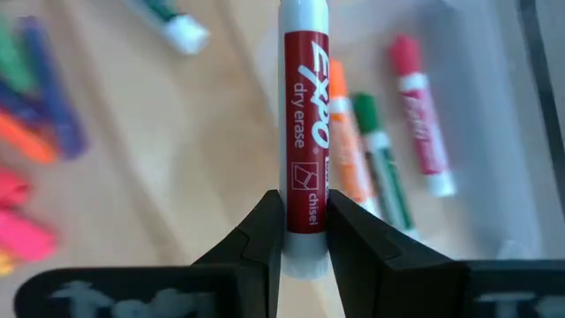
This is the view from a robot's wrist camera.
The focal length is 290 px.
[INFO] the surface at (175, 208) distance from lens: 20 cm
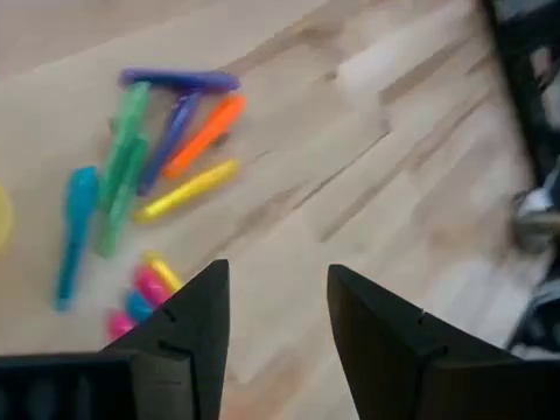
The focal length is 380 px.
[INFO] the surface at (286, 343) distance from lens: 32 cm
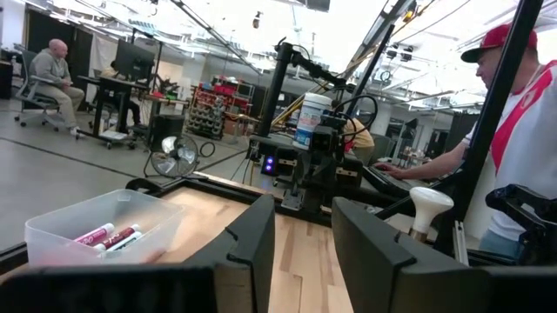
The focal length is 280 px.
[INFO] the surface at (473, 22) distance from lens: 331 cm
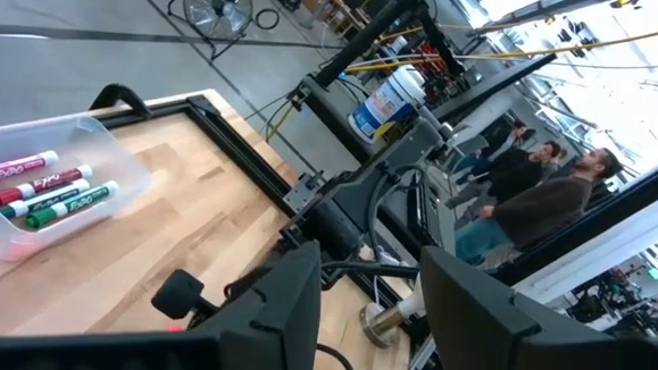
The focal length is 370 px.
[INFO] the surface at (280, 178) distance from lens: 87 cm
